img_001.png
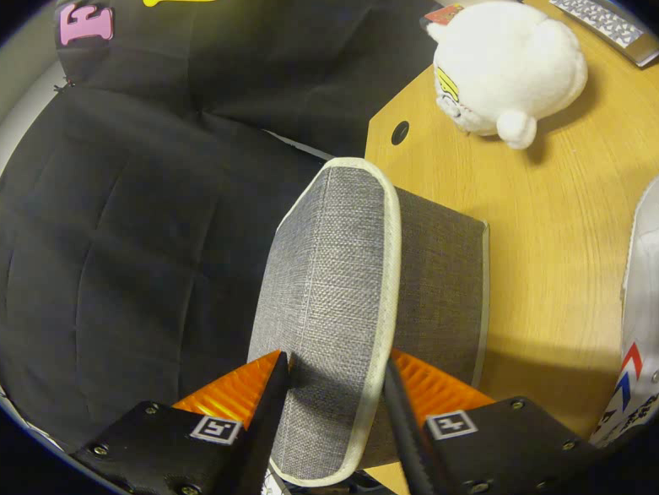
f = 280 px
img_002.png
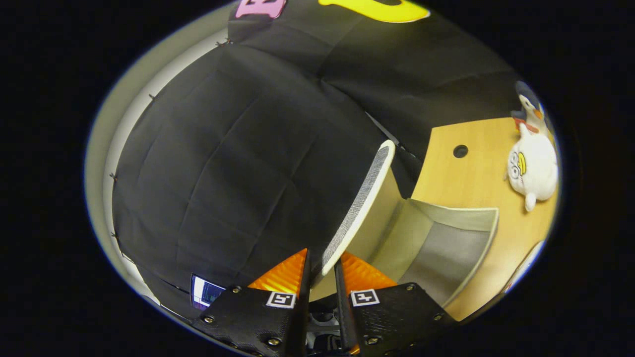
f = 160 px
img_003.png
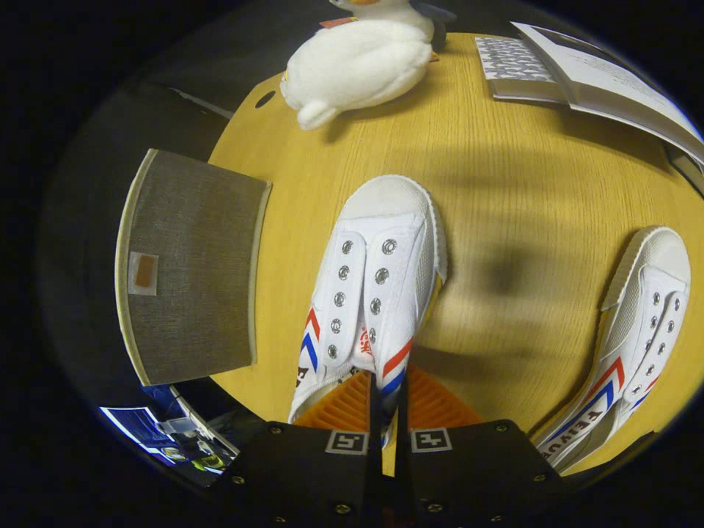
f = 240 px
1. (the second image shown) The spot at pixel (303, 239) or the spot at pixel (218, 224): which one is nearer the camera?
The spot at pixel (218, 224)
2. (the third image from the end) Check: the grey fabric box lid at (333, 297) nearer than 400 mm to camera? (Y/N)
Y
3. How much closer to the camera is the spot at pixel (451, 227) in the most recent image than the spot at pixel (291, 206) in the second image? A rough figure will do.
541 mm
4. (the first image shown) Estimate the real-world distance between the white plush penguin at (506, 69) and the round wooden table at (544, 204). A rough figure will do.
Approx. 133 mm
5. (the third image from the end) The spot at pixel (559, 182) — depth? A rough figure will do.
Approx. 165 mm
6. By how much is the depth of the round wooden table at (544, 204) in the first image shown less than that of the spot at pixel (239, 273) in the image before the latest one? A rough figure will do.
448 mm
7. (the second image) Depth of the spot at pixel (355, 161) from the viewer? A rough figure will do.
Approx. 774 mm
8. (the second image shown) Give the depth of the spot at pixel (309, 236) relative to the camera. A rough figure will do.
Approx. 734 mm
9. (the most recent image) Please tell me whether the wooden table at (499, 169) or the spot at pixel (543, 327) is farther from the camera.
The wooden table at (499, 169)
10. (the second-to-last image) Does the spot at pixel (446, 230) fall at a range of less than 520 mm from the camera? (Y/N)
Y
